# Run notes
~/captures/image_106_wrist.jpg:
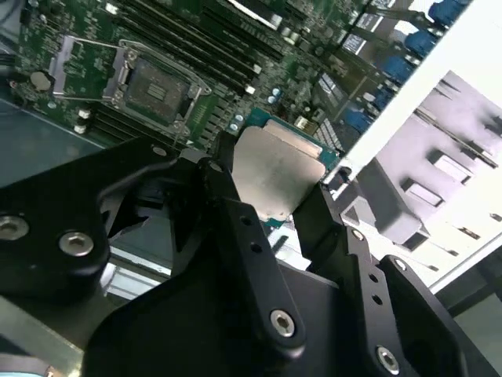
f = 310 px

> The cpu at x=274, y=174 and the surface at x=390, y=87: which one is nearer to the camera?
The cpu at x=274, y=174.
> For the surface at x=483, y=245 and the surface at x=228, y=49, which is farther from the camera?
The surface at x=483, y=245.
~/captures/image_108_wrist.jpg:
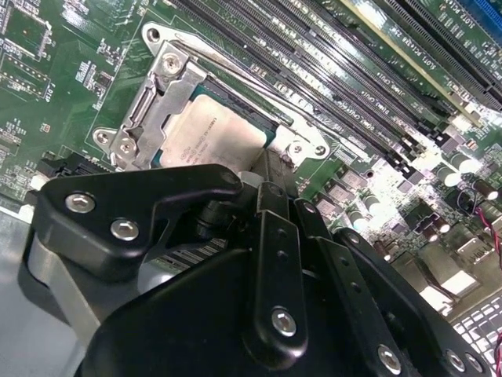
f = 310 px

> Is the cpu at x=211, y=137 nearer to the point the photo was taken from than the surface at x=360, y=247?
Nope.
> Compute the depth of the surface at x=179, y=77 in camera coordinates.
~13.7 centimeters.
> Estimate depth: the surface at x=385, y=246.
~19.4 centimeters.
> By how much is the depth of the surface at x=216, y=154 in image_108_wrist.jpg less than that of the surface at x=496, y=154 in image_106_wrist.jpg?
22.8 centimeters.
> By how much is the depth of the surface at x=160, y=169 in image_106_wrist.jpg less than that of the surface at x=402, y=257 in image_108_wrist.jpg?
9.9 centimeters.
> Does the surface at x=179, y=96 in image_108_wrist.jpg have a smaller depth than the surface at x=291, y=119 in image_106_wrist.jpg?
Yep.
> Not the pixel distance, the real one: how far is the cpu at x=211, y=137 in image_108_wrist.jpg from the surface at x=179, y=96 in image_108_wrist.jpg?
~2.4 centimeters.
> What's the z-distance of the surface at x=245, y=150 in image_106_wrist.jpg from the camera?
~13.6 centimeters.
